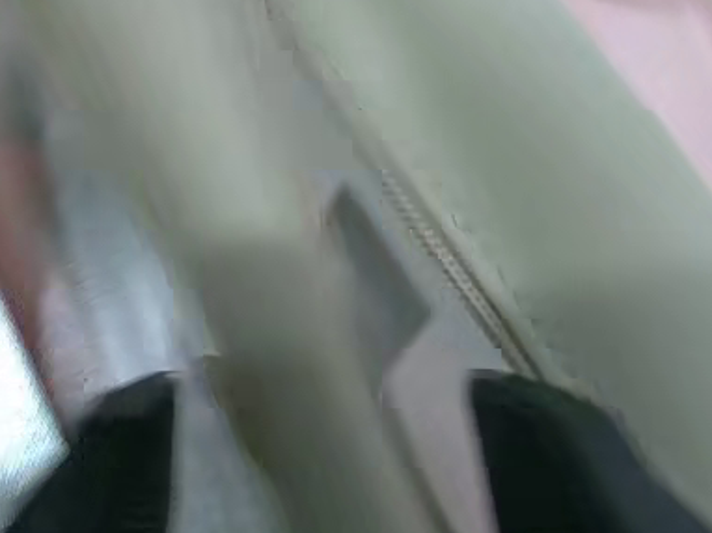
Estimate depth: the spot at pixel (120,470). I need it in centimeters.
roughly 7.0 cm

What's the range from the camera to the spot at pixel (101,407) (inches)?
roughly 3.0 in

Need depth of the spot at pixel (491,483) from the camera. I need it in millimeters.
roughly 89 mm

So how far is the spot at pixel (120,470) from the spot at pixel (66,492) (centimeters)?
roughly 0.7 cm

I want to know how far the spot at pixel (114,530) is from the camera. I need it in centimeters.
roughly 6.7 cm

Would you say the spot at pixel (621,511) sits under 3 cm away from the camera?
no

